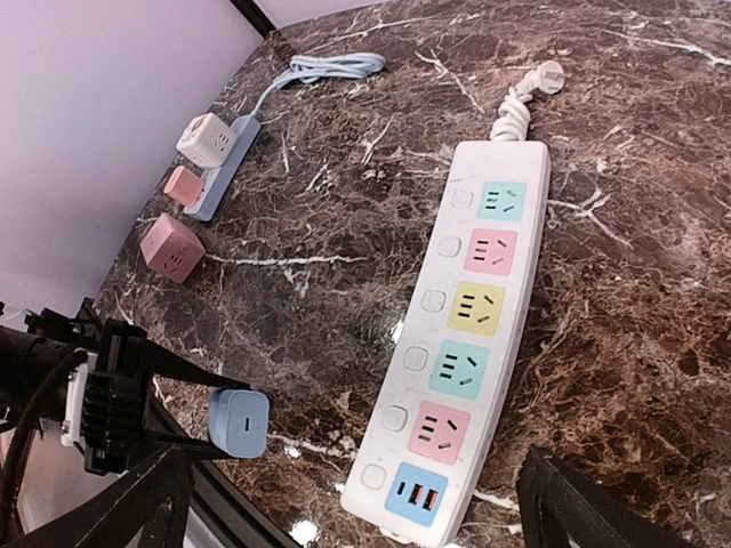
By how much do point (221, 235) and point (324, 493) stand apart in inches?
13.27

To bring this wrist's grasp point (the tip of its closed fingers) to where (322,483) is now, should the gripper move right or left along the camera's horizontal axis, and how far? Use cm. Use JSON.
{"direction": "left", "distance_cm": 2.6}

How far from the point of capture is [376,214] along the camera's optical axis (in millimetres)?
364

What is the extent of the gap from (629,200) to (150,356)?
0.354 meters

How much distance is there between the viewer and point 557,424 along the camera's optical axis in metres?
0.215

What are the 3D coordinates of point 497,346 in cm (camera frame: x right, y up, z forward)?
(8.8, -4.4, 22.9)

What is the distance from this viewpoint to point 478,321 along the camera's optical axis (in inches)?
9.55

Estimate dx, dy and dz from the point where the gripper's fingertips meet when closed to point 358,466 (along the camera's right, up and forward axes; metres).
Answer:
(0.002, -0.075, 0.146)

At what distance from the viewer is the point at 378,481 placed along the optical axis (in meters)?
0.228

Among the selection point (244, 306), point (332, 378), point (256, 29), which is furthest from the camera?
point (256, 29)

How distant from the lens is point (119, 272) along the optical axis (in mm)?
612

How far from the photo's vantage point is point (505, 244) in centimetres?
25.4

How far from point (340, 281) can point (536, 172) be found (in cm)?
19.0

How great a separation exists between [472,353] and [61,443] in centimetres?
69.6

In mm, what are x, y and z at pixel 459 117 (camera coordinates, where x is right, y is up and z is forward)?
(105, 159, 364)

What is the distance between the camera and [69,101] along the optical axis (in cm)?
53.5

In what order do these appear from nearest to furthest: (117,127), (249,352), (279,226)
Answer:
(249,352) < (279,226) < (117,127)

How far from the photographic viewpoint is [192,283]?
47.0cm

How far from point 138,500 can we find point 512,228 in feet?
0.847

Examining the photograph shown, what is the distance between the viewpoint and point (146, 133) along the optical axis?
675mm

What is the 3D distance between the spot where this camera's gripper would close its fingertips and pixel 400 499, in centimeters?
15.3

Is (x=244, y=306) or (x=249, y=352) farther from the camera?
(x=244, y=306)

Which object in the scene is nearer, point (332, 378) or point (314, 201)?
point (332, 378)

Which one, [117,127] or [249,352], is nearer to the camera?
[249,352]

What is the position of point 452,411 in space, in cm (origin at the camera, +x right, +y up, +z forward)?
(6.0, -8.4, 22.5)

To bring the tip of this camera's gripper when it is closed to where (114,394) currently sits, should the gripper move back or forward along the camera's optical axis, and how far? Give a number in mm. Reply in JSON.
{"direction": "forward", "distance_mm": 46}

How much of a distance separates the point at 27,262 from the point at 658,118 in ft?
3.032
